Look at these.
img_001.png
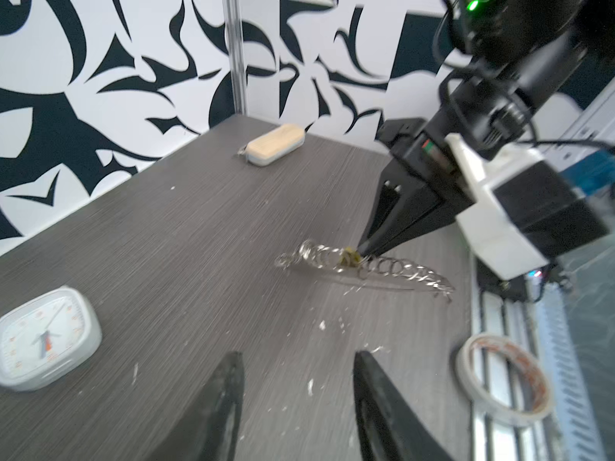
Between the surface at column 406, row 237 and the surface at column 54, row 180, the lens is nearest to the surface at column 406, row 237.
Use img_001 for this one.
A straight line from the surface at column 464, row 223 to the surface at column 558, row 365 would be 0.369 metres long.
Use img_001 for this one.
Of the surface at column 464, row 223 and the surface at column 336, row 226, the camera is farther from the surface at column 336, row 226.
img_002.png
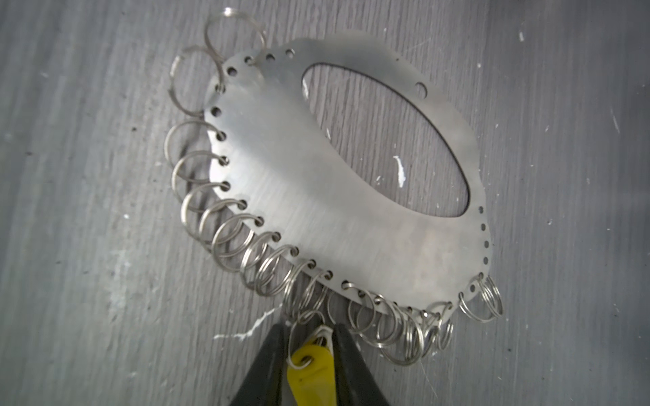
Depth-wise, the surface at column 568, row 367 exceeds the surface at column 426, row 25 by 0.029 metres.
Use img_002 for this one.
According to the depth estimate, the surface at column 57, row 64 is 0.082 metres from the camera.
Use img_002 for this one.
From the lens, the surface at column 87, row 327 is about 0.082 metres away.
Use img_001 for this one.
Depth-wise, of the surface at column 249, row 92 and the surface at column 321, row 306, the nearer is the surface at column 321, row 306.
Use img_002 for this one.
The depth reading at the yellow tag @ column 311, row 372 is 0.100 metres.
